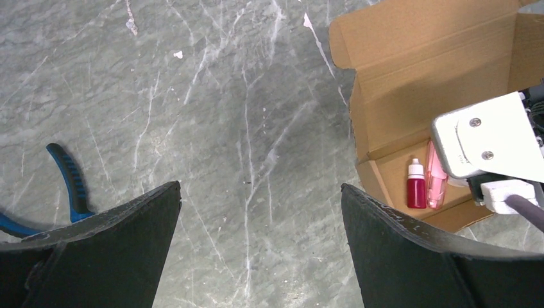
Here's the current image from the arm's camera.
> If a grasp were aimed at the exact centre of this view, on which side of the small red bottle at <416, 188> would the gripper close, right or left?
left
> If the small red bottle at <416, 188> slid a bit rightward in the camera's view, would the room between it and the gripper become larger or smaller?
larger
